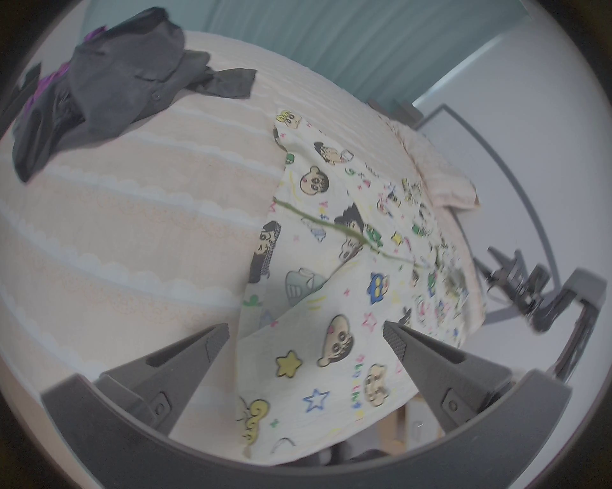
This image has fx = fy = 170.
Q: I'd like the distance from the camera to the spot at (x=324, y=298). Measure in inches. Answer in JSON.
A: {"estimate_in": 6.0}
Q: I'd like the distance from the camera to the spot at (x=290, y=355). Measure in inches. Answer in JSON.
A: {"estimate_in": 4.6}
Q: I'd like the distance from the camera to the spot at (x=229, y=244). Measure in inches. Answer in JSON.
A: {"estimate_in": 5.4}
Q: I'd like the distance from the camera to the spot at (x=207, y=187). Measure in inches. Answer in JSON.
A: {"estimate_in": 5.7}
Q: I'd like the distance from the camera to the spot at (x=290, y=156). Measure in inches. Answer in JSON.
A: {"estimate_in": 8.4}
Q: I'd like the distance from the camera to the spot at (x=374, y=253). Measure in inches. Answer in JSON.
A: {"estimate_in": 8.6}
